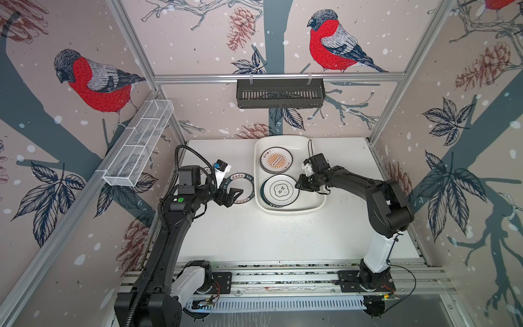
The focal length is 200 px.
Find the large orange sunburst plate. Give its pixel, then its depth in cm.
(274, 160), 110.5 cm
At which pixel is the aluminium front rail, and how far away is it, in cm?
(289, 275), 77.9 cm
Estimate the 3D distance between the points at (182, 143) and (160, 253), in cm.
92.8
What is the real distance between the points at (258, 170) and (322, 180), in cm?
42.2
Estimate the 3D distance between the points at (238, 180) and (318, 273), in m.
0.559
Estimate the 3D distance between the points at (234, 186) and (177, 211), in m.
0.515
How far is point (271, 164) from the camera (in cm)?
108.7
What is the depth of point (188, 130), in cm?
122.7
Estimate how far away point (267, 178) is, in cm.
102.8
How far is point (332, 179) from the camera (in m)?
0.697
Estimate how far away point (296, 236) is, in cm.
86.4
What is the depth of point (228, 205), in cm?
68.4
